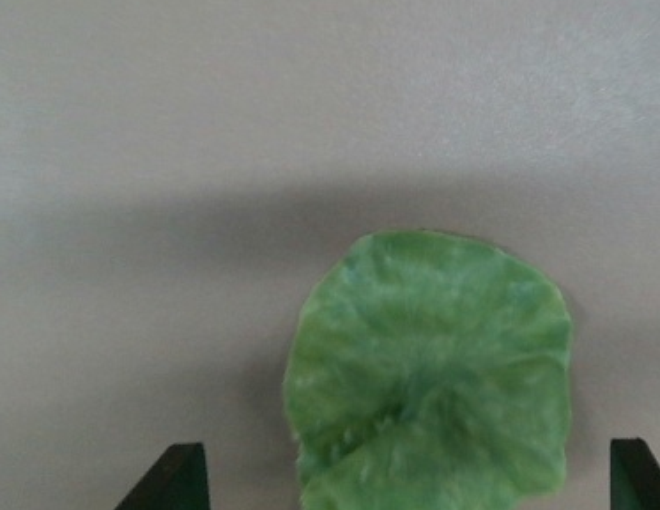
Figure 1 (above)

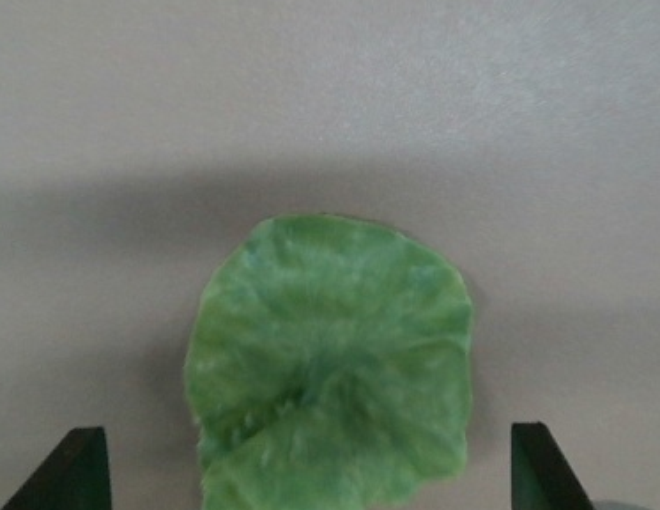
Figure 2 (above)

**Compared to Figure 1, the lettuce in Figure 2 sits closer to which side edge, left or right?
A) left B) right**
A)

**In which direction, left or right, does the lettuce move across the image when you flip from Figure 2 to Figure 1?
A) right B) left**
A)

